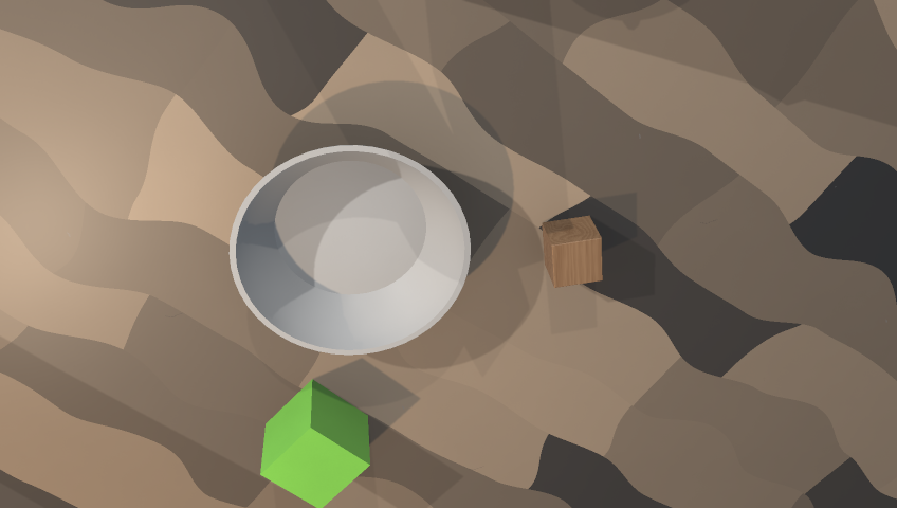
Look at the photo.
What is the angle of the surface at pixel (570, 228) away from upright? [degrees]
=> 0
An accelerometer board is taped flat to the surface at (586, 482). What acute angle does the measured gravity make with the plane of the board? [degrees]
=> 90
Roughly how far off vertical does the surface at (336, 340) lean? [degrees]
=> 25
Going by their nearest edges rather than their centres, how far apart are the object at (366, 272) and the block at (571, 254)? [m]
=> 0.047
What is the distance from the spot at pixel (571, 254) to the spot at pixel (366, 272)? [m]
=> 0.118
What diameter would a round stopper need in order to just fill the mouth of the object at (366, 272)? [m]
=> 0.121
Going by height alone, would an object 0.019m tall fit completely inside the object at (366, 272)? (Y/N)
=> Y
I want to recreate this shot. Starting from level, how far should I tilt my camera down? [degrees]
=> 60
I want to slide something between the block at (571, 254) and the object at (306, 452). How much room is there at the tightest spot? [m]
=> 0.152
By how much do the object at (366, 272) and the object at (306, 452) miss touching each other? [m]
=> 0.045
